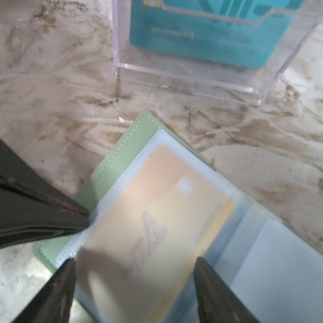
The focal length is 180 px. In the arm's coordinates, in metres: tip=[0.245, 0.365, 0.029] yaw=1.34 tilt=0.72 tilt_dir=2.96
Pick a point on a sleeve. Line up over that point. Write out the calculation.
Sleeve: at (287, 271)
Going straight down, the gripper lands at: (132, 264)
Error right in the picture ≈ 0.081 m
Error up in the picture ≈ -0.003 m
Picture right, in the arm's axes = (cos(yaw), sin(yaw)) = (cos(1.34), sin(1.34)) = (0.229, 0.973)
Picture up, in the arm's axes = (-sin(yaw), cos(yaw)) = (-0.973, 0.229)
Move = error right × picture right + error up × picture up = 0.081 × (0.229, 0.973) + (-0.003) × (-0.973, 0.229) = (0.021, 0.078) m
New position = tip + move = (0.245, 0.365) + (0.021, 0.078) = (0.266, 0.443) m
Distance to move = √(0.021² + 0.078²) = 0.081 m
Lined up to begin with (within 0.02 m)? 0.081 ≥ 0.02, so no
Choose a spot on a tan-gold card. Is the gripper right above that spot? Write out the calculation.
Tan-gold card: at (160, 204)
Going straight down, the gripper lands at: (132, 264)
Error right in the picture ≈ 0.016 m
Error up in the picture ≈ 0.029 m
Picture right, in the arm's axes = (cos(yaw), sin(yaw)) = (cos(1.34), sin(1.34)) = (0.229, 0.973)
Picture up, in the arm's axes = (-sin(yaw), cos(yaw)) = (-0.973, 0.229)
Move = error right × picture right + error up × picture up = 0.016 × (0.229, 0.973) + 0.029 × (-0.973, 0.229) = (-0.025, 0.022) m
New position = tip + move = (0.245, 0.365) + (-0.025, 0.022) = (0.220, 0.387) m
Distance to move = √((-0.025)² + 0.022²) = 0.033 m
Lined up (within 0.02 m)? 0.033 ≥ 0.02, so no
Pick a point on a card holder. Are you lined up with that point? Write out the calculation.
Card holder: at (117, 161)
Going straight down, the gripper lands at: (132, 264)
Error right in the picture ≈ -0.009 m
Error up in the picture ≈ 0.053 m
Picture right, in the arm's axes = (cos(yaw), sin(yaw)) = (cos(1.34), sin(1.34)) = (0.229, 0.973)
Picture up, in the arm's axes = (-sin(yaw), cos(yaw)) = (-0.973, 0.229)
Move = error right × picture right + error up × picture up = -0.009 × (0.229, 0.973) + 0.053 × (-0.973, 0.229) = (-0.054, 0.003) m
New position = tip + move = (0.245, 0.365) + (-0.054, 0.003) = (0.191, 0.368) m
Distance to move = √((-0.054)² + 0.003²) = 0.054 m
Lined up (within 0.02 m)? 0.054 ≥ 0.02, so no
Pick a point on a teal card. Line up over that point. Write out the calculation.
Teal card: at (202, 48)
Going straight down, the gripper lands at: (132, 264)
Error right in the picture ≈ 0.046 m
Error up in the picture ≈ 0.123 m
Picture right, in the arm's axes = (cos(yaw), sin(yaw)) = (cos(1.34), sin(1.34)) = (0.229, 0.973)
Picture up, in the arm's axes = (-sin(yaw), cos(yaw)) = (-0.973, 0.229)
Move = error right × picture right + error up × picture up = 0.046 × (0.229, 0.973) + 0.123 × (-0.973, 0.229) = (-0.109, 0.073) m
New position = tip + move = (0.245, 0.365) + (-0.109, 0.073) = (0.136, 0.438) m
Distance to move = √((-0.109)² + 0.073²) = 0.131 m
Lined up to begin with (within 0.02 m)? 0.131 ≥ 0.02, so no
